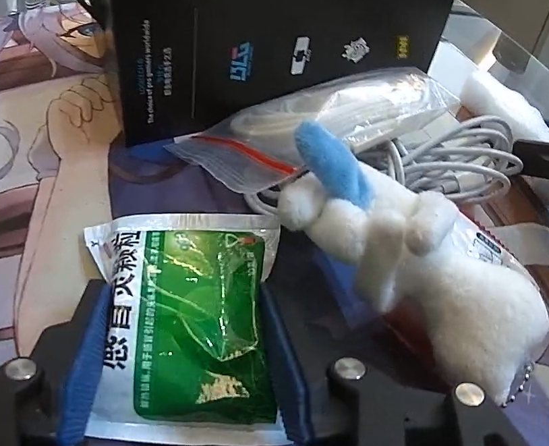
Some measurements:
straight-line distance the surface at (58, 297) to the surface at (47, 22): 211mm.
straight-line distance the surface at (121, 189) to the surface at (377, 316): 109mm.
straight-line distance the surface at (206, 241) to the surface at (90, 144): 81mm.
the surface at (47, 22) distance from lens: 229mm.
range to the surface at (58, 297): 124mm.
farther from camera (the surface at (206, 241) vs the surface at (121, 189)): The surface at (121, 189).
